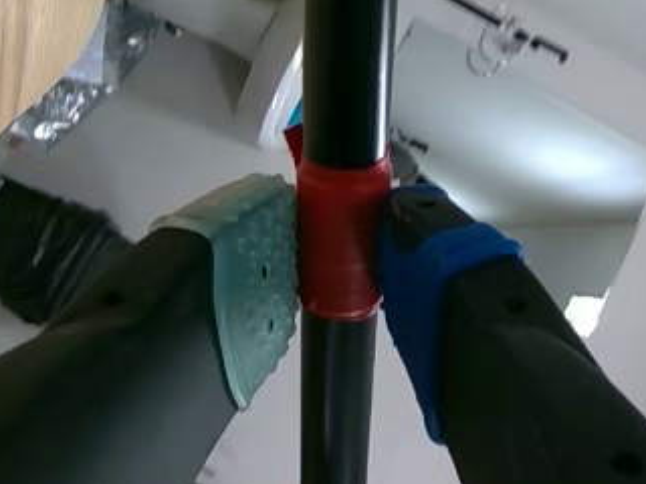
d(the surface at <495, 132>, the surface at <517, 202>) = 0.23 m
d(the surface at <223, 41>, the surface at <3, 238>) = 0.73 m
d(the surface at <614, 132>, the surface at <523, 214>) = 0.40 m
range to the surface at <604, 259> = 2.44 m
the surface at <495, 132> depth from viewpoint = 2.44 m
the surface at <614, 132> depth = 2.43 m
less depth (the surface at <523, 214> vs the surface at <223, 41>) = The surface at <223, 41>
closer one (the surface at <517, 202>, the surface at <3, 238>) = The surface at <3, 238>
